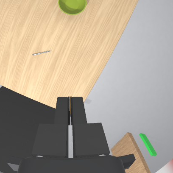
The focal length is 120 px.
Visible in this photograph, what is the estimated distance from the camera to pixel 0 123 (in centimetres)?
55.5

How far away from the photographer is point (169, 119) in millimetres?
1717

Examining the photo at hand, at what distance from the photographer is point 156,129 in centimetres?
175.5

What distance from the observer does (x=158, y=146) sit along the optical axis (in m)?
2.081

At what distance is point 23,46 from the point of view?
35.2 centimetres

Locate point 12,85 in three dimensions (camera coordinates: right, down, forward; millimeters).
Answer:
(-289, -5, 402)

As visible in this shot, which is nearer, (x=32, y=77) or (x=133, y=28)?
(x=32, y=77)

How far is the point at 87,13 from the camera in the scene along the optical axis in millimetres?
341

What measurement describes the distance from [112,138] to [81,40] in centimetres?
163.4

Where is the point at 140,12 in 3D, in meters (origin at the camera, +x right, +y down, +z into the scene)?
(0.585, -0.750, 0.972)

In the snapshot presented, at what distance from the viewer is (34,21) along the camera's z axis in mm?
323

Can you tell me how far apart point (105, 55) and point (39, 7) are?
0.284m

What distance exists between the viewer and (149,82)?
132.6cm

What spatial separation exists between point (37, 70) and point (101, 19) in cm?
28.7

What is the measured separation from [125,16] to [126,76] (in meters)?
0.940

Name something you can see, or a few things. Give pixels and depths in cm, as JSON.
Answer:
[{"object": "bowl", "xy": [72, 2], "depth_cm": 31.4}]
